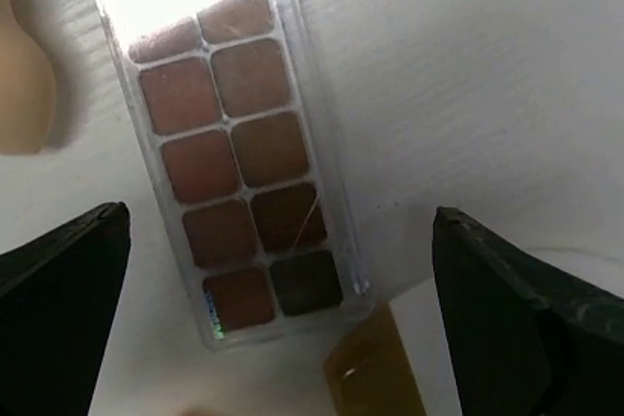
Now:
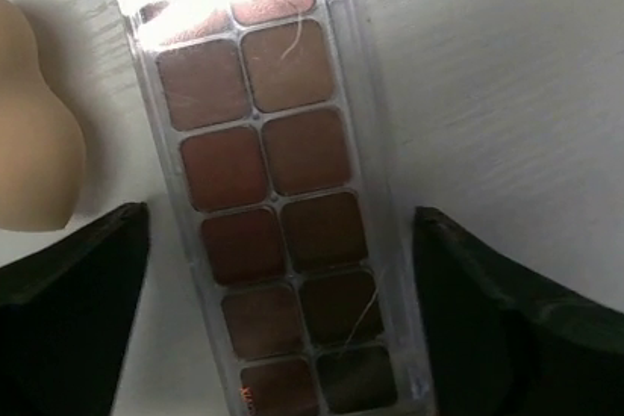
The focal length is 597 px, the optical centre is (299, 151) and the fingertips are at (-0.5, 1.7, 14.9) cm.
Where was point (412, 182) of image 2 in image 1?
[344, 103]
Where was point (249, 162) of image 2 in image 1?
[201, 92]
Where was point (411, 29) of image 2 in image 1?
out of view
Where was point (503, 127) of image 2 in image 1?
[422, 52]
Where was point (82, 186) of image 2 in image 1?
[52, 115]
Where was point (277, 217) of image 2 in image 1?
[228, 138]
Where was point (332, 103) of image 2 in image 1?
[271, 34]
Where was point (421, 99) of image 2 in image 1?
[349, 29]
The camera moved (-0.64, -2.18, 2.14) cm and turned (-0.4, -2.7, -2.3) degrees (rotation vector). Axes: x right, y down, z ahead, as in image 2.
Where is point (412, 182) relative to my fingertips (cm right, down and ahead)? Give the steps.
In image 1: (344, 103)
Lens distortion: small
With the camera's turn undone = (344, 103) rotated by (0.4, 2.7, 2.3) degrees = (374, 101)
Disparity in y = 101 - 182 = -81 px
Pixels from centre = 101 - 151 = -50 px
Depth = (focal length * move down - pixels from centre * move ahead) / disparity = (597 * (-2.18) - (-50) * 2.14) / (-81) = (-1301.46 - (-107)) / (-81) = -1194.46 / (-81) = 14.7 cm
Right of the camera = (x - centre x) * depth / focal length = (412 - 299) * 14.7 / 597 = 2.8 cm
Down from the camera = (y - centre y) * depth / focal length = (182 - 151) * 14.7 / 597 = 0.8 cm
Offset = (right, down, depth) - fingertips = (2.8, 0.8, 14.7) - (-0.5, 1.7, 14.9) = (3.3, -0.9, -0.2) cm
Would closing now pinch that exact spot? maybe
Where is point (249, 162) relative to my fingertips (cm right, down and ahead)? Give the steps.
In image 1: (201, 92)
Lens distortion: small
With the camera's turn undone = (201, 92) rotated by (0.4, 2.7, 2.3) degrees = (232, 85)
Disparity in y = 85 - 162 = -77 px
Pixels from centre = 85 - 151 = -66 px
Depth = (focal length * move down - pixels from centre * move ahead) / disparity = (597 * (-2.18) - (-66) * 2.14) / (-77) = (-1301.46 - (-141.24)) / (-77) = -1160.22 / (-77) = 15.1 cm
Right of the camera = (x - centre x) * depth / focal length = (249 - 299) * 15.1 / 597 = -1.3 cm
Down from the camera = (y - centre y) * depth / focal length = (162 - 151) * 15.1 / 597 = 0.3 cm
Offset = (right, down, depth) - fingertips = (-1.3, 0.3, 15.1) - (-0.5, 1.7, 14.9) = (-0.8, -1.4, 0.2) cm
Would closing now pinch that exact spot? maybe
